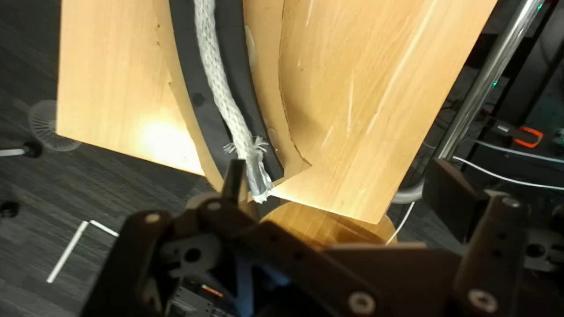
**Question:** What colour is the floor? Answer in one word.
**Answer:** Black

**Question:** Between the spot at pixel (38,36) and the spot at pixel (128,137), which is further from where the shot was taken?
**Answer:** The more distant is the spot at pixel (38,36).

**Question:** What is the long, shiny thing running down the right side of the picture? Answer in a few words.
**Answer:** A metal tube or pole

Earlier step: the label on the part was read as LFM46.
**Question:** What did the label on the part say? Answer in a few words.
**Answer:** LFM46

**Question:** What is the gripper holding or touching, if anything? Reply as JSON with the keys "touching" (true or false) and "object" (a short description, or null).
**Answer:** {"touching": true, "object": "frayed end of a pale braided cord"}

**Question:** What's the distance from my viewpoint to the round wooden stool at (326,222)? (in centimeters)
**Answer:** It's 48.5 cm away.

